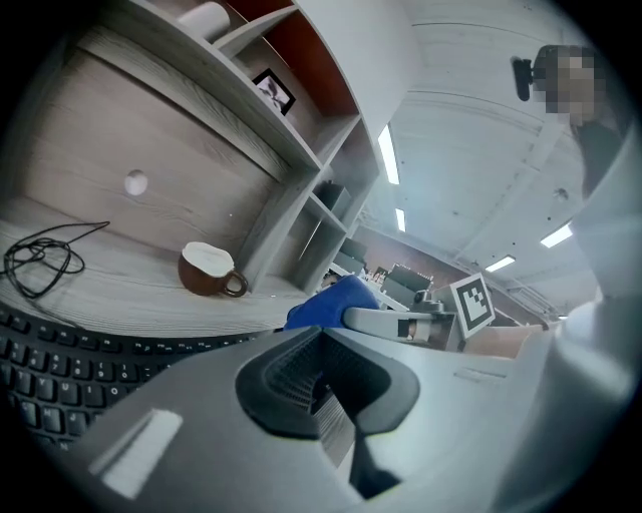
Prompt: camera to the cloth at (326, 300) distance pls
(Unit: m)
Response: Around 0.189 meters.

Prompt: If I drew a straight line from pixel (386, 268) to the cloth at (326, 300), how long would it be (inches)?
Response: That's roughly 208.7 inches.

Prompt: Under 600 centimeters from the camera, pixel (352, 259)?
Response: yep

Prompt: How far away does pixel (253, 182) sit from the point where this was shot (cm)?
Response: I'd say 34.9 centimeters.

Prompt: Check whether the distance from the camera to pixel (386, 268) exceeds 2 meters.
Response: yep

